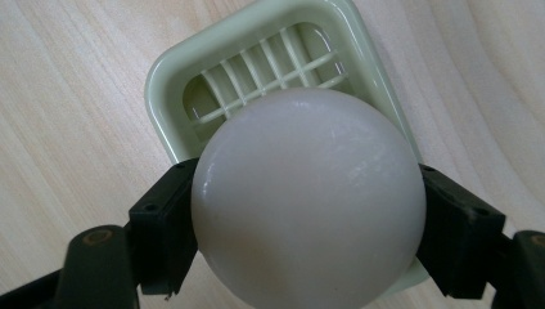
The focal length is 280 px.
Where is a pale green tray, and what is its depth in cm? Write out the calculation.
Position in the image: (167, 71)
Edge pixels: (146, 83), (385, 78)
Size in the image = √((385 − 146)² + (83 − 78)²) = 239 px
Physical size ≈ 8.4 cm
Depth = focal length × physical size ÷ size in the image = 280 × 8.4 ÷ 239 = 9.8 cm
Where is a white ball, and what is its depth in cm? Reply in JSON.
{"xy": [309, 198], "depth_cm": 7.2}
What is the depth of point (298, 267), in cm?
7.4
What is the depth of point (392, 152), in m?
0.071
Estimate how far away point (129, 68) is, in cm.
13.4
